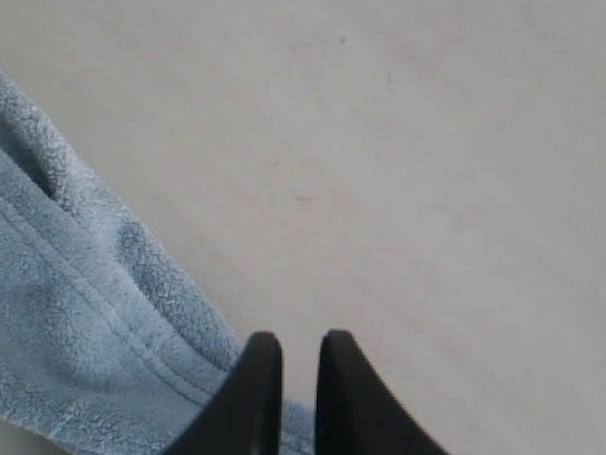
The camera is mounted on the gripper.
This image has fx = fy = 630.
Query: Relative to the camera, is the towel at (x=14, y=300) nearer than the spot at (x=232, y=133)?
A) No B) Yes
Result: B
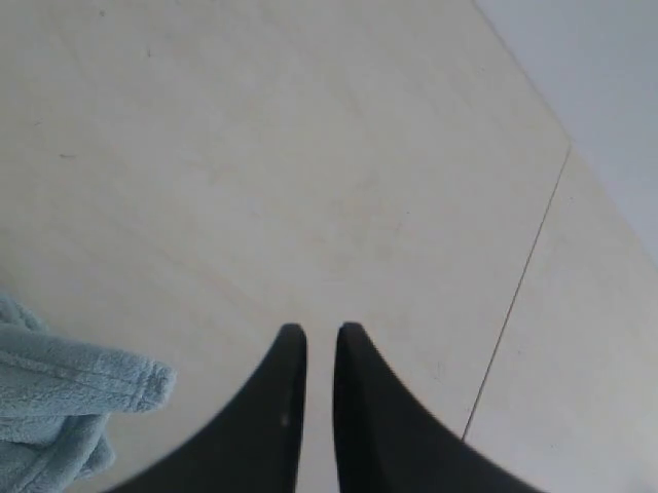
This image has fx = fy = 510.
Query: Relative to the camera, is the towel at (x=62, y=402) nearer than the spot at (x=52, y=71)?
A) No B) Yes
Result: B
